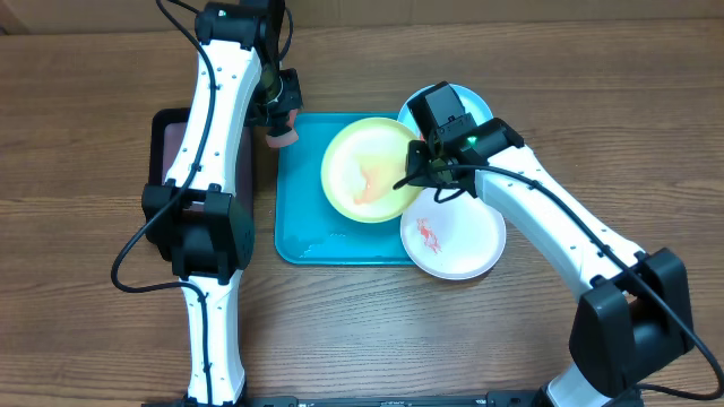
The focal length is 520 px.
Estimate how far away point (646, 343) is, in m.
0.459
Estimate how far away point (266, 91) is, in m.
0.708
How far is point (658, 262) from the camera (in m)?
0.439
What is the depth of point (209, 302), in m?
0.604
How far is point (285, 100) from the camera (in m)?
0.763
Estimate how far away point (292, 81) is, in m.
0.771
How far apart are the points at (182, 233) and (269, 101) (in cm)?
25.0
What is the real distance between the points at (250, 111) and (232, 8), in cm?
18.7
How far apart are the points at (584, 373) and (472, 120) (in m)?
0.310
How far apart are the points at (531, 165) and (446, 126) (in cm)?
12.9
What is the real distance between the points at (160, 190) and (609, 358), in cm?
44.9
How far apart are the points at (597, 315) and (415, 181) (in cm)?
37.0
